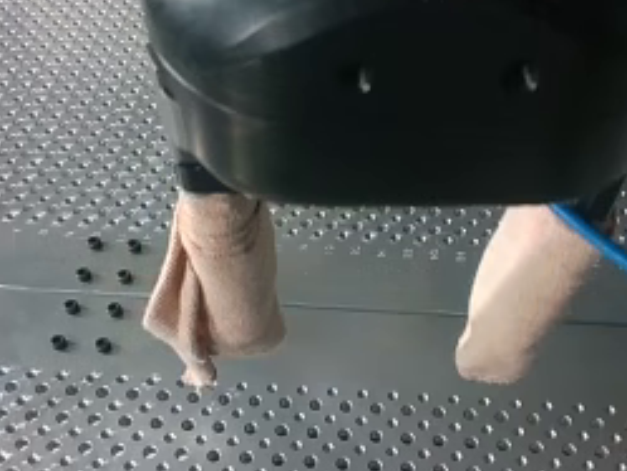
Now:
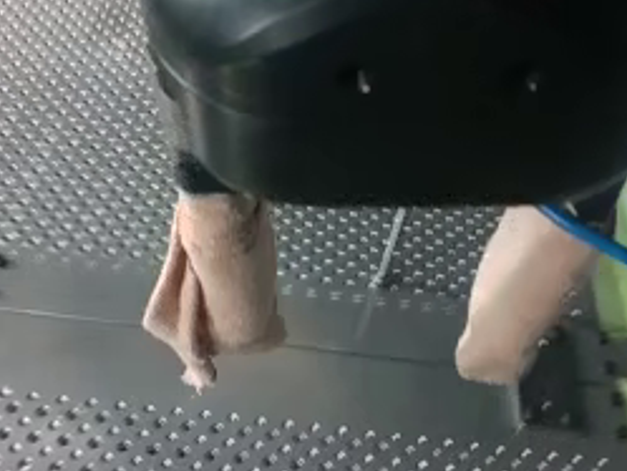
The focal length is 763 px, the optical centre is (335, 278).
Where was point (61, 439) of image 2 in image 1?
[216, 426]
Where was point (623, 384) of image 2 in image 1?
out of view
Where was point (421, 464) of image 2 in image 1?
[614, 437]
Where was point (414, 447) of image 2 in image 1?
[602, 418]
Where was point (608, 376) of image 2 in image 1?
out of view
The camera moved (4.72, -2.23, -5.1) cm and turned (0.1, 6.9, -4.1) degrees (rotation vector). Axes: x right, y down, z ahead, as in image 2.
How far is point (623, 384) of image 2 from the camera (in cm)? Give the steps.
Same point in image 1: out of view, so can't triangulate
Estimated depth ≈ 62.3 cm
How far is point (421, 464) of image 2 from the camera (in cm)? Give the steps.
Same point in image 1: (614, 437)
Lens distortion: small
Corrected for the turn = (614, 437) rotated by (-0.1, -6.9, 4.1) degrees = (502, 449)
Shift in x = 502 − 421 = 81 px
Pixels from centre = 502 − 335 = 167 px
Depth = (focal length × move right − pixels from centre × move ahead) / shift = (763 × 4.72 − 167 × (-5.1)) / 81 = (3601.36 − (-851.7)) / 81 = 4453.06 / 81 = 55.0 cm
